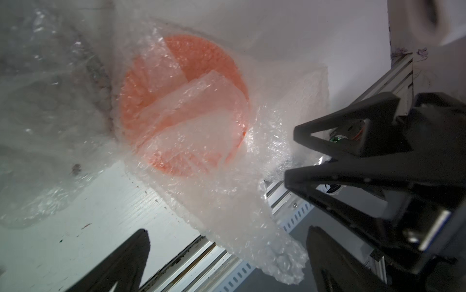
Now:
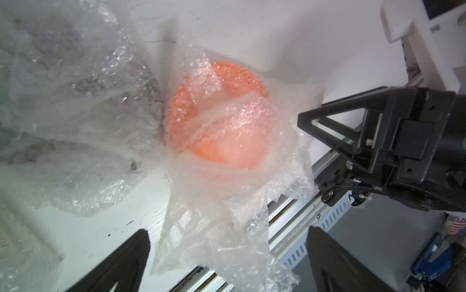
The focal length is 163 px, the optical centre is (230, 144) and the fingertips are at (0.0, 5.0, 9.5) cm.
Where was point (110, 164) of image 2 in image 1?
[40, 169]
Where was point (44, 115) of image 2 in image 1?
out of view
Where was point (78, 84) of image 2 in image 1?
out of view
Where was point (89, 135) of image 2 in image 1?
[5, 133]
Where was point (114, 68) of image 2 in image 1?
[29, 44]
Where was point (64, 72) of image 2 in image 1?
out of view
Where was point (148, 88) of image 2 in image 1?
[90, 71]
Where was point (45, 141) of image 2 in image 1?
out of view
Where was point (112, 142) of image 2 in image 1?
[41, 140]
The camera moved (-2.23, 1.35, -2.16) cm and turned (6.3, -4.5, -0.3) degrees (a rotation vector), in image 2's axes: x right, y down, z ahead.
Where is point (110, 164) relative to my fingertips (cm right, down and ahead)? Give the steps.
Match in image 1: (40, 169)
Lens distortion: small
With the camera's turn undone = (40, 169) rotated by (-6.3, 4.5, 0.3) degrees = (64, 184)
Shift in x = 64 - 110 = -46 px
Pixels from centre = 64 - 230 = -166 px
Depth = (focal length * move right - pixels from centre * move ahead) / shift = (163 * (-2.23) - (-166) * (-2.16)) / (-46) = (-363.49 - 358.56) / (-46) = -722.05 / (-46) = 15.7 cm
Right of the camera = (x - centre x) * depth / focal length = (110 - 230) * 15.7 / 163 = -11.6 cm
Down from the camera = (y - centre y) * depth / focal length = (164 - 144) * 15.7 / 163 = 1.9 cm
From the fingertips = (right, down, depth) - fingertips = (-11.6, 1.9, 15.7) - (0.0, 5.0, 9.5) = (-11.6, -3.1, 6.2) cm
Between the fingers? no
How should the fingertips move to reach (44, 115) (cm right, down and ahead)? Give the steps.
Match in image 1: out of view, so can't triangulate
Depth by eye: about 14.0 cm
Right of the camera: about -16.1 cm
Down from the camera: about -2.3 cm
From the fingertips = (right, down, depth) - fingertips = (-16.1, -2.3, 14.0) - (0.0, 5.0, 9.5) = (-16.1, -7.3, 4.5) cm
Between the fingers? no
